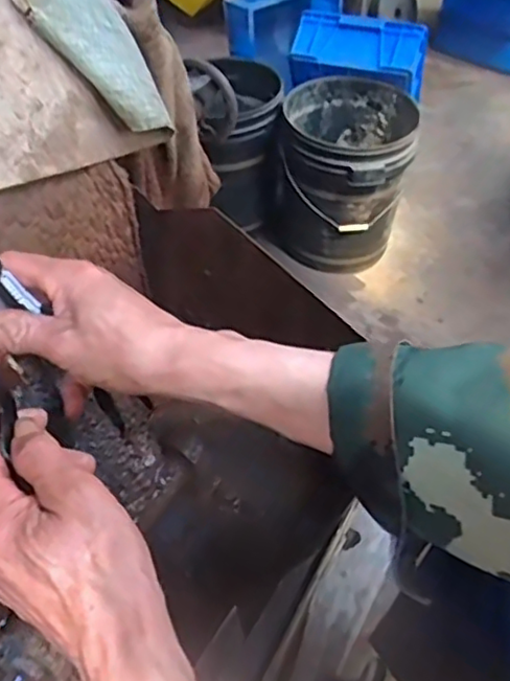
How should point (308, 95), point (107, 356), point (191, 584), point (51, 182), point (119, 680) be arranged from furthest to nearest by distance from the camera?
point (308, 95) → point (191, 584) → point (51, 182) → point (107, 356) → point (119, 680)

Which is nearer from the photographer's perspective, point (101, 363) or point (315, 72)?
point (101, 363)

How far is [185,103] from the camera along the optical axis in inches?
26.90

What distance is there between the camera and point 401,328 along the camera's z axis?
1767 mm

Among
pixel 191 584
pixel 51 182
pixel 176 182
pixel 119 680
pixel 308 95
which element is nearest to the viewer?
pixel 119 680

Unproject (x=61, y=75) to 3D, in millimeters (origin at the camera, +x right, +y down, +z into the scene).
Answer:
(-151, -205, 504)

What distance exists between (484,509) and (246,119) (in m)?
1.56

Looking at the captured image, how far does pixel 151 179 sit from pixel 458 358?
0.46 metres

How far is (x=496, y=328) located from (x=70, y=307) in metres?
1.59

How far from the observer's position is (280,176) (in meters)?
1.82

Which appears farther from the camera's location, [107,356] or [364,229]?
[364,229]

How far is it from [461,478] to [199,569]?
36.9cm

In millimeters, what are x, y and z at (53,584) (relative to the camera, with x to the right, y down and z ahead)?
(-87, 105, 286)

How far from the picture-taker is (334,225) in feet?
5.89

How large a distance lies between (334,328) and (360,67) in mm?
1473

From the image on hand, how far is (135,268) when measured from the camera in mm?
630

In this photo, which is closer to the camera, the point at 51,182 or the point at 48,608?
the point at 48,608

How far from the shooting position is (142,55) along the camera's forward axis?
567mm

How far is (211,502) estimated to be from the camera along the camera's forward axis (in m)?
0.63

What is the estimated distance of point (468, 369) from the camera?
0.33m

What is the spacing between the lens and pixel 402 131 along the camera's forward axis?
193.6cm

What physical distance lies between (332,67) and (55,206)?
1536 millimetres

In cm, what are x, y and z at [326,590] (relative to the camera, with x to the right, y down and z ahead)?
(6.2, 21.5, 57.6)
